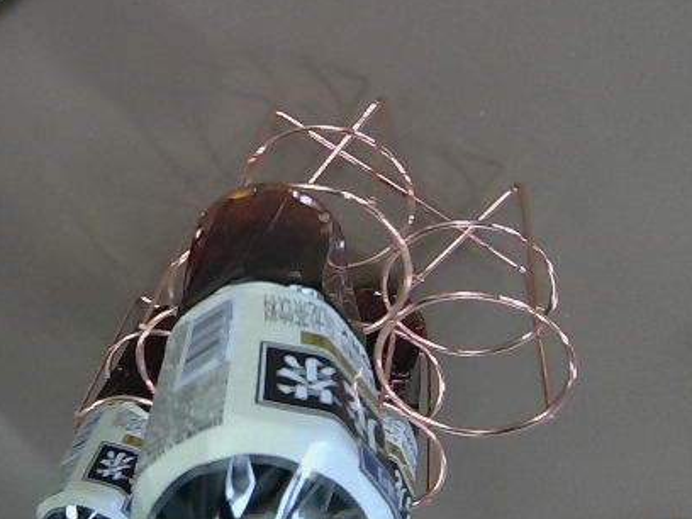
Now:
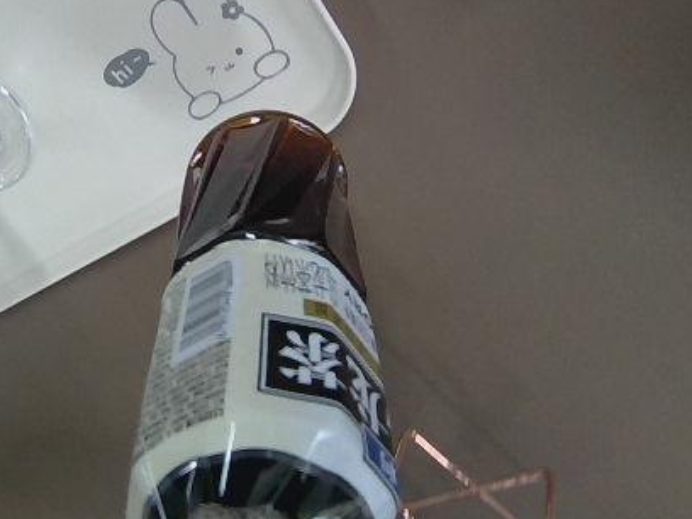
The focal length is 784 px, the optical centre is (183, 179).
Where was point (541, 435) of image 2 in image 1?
[517, 143]
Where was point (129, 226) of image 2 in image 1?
out of view
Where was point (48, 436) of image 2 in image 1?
[10, 199]
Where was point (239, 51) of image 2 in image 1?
out of view
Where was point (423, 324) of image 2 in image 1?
[381, 20]
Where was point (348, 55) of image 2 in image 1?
out of view
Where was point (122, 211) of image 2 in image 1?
out of view
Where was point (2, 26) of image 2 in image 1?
out of view
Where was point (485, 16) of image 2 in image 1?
out of view
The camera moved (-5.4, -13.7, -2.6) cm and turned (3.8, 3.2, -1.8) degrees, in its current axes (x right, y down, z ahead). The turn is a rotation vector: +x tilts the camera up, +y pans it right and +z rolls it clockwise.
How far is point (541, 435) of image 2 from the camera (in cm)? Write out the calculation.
Same point in image 1: (517, 143)
Lens distortion: small
Corrected for the turn = (517, 143) rotated by (-3.8, -3.2, 1.8) degrees = (466, 205)
Shift in y = 205 - 435 = -230 px
Pixels from centre = 205 - 179 = 26 px
Depth = (focal length · move down - pixels from centre · move ahead) / shift = (784 · (-13.7) - 26 · (-2.6)) / (-230) = (-10740.8 - (-67.6)) / (-230) = -10673.2 / (-230) = 46.4 cm
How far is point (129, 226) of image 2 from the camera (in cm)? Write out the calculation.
Same point in image 1: out of view, so can't triangulate
Estimated depth ≈ 46.0 cm
